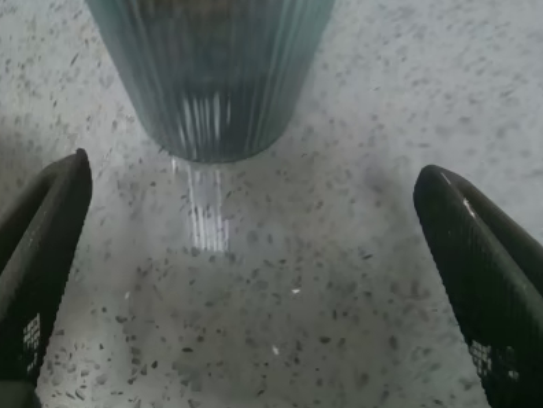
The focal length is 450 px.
How far does the cup at (207, 46) lie from the point of view of this shot? [millimeters]
Answer: 112
Which is further off, the surface at (472, 106) or the surface at (87, 308)?
Answer: surface at (472, 106)
Find the distance between the surface at (398, 348) and the camera. [millimeters]
Answer: 164
I need the actual distance from the surface at (207, 7) to the cup at (207, 46), not the on-screen one. [millimeters]
Answer: 13
Could you check which is nearer to the camera, the surface at (109, 371) or the surface at (481, 291)?
Answer: surface at (481, 291)
How far off is the surface at (481, 291) from the surface at (472, 106)? [millimeters]
Answer: 131
